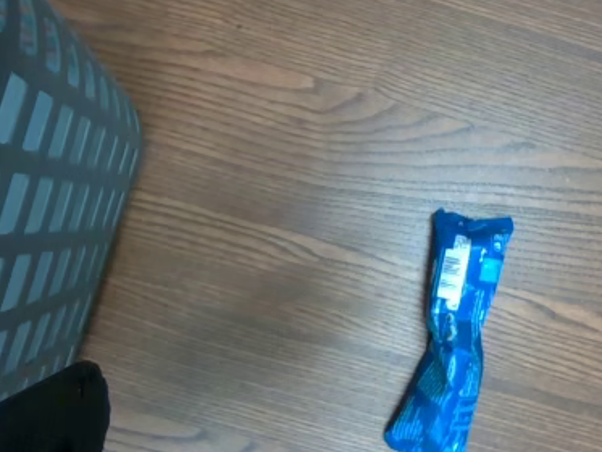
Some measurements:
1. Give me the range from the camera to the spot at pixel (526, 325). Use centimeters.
approximately 40.1 centimeters
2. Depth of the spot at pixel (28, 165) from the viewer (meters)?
approximately 0.238 meters
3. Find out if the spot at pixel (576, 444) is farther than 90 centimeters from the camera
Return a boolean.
false
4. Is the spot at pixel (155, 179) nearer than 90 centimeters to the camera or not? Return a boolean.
true
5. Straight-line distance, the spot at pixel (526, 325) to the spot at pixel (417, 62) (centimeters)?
approximately 22.9 centimeters
